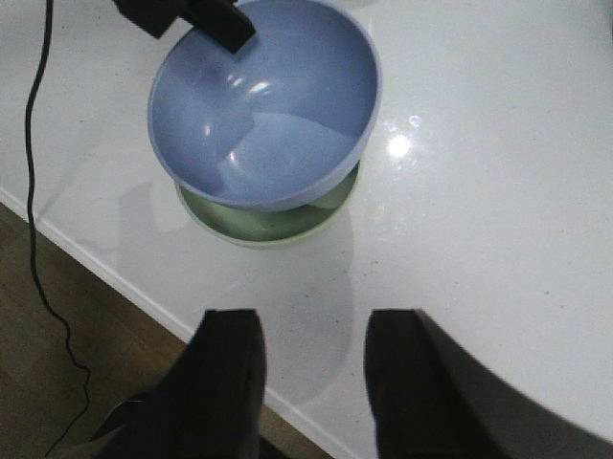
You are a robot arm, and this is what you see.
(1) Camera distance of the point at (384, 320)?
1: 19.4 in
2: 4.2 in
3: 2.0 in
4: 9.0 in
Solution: 2
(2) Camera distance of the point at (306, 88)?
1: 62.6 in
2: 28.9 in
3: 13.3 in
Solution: 3
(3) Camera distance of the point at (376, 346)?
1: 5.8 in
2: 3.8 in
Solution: 2
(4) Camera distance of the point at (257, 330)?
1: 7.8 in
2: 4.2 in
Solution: 2
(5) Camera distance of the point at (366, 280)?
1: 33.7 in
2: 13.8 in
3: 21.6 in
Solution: 2
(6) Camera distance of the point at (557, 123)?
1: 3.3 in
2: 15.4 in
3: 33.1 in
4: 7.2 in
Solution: 2
